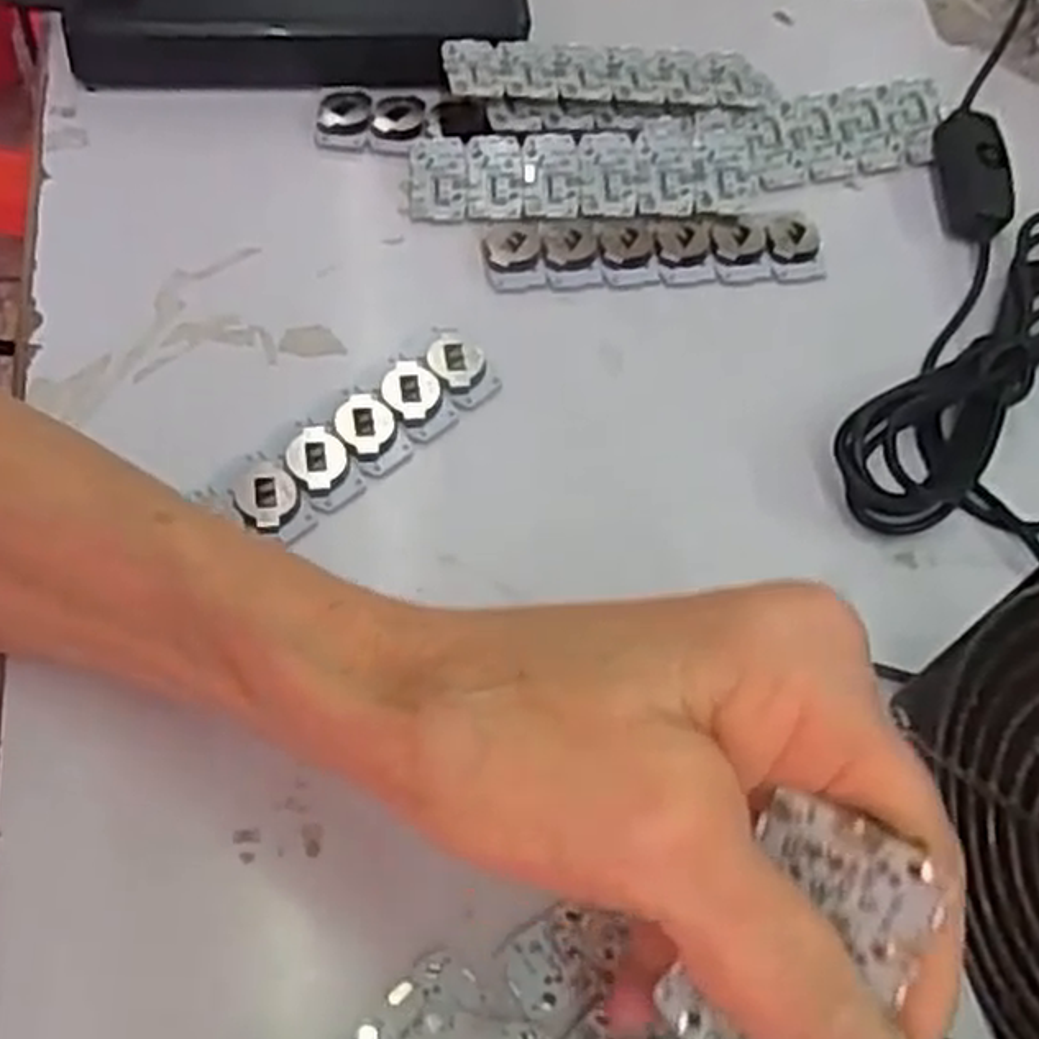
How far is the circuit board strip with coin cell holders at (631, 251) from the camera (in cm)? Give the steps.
Edges: (482, 259), (820, 245)
Physical size ≈ 10.7 cm
Apparent size = √((820 − 482)² + (259 − 245)²) = 338 px
Focal length ≈ 1140 px
Depth = focal length × physical size ÷ apparent size = 1140 × 10.7 ÷ 338 = 36.1 cm
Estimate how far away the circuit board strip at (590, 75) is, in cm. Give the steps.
Edges: (443, 68), (772, 83)
Physical size ≈ 10.8 cm
Apparent size = √((772 − 443)² + (83 − 68)²) = 329 px
Depth = focal length × physical size ÷ apparent size = 1140 × 10.8 ÷ 329 = 37.4 cm
